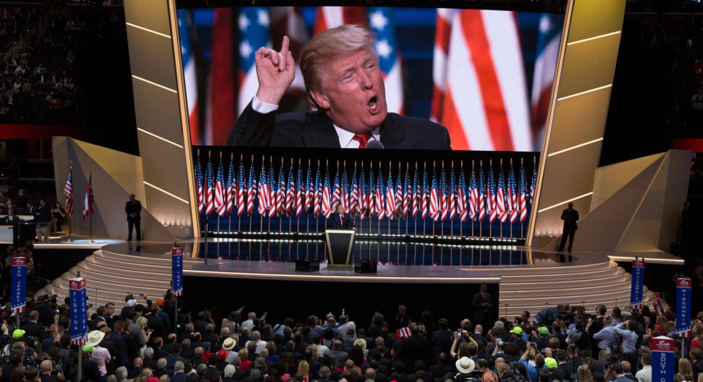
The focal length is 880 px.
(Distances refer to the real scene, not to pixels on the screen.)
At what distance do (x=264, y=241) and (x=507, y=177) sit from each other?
28.6 ft

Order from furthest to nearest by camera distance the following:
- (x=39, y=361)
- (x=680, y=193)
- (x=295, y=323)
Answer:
(x=680, y=193) → (x=295, y=323) → (x=39, y=361)

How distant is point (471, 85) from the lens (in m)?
28.1

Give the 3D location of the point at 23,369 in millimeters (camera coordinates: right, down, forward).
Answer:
(-3654, 1994, 9758)

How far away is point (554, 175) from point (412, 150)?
4.61 meters

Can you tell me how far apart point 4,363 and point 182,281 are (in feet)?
18.2

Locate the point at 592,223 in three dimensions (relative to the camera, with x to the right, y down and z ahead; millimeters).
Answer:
(7149, 961, 26031)

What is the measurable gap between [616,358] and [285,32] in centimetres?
1834

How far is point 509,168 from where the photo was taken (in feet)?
97.5

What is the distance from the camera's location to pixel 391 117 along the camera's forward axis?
2814 cm

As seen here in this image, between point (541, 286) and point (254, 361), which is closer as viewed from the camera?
point (254, 361)

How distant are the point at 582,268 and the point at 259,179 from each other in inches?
446

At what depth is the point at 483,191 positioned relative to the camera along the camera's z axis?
1104 inches

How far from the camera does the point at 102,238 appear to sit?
88.2 feet

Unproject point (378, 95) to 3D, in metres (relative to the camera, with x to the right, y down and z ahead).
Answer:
(0.88, -3.05, 28.11)

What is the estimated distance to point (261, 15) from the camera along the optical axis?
28.2m

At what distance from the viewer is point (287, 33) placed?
2823cm

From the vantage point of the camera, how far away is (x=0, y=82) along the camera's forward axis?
1331 inches

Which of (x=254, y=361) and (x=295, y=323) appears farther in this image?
(x=295, y=323)

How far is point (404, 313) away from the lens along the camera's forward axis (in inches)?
644

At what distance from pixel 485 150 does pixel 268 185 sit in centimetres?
705

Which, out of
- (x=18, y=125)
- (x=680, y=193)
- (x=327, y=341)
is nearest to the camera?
(x=327, y=341)

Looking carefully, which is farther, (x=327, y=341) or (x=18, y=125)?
(x=18, y=125)
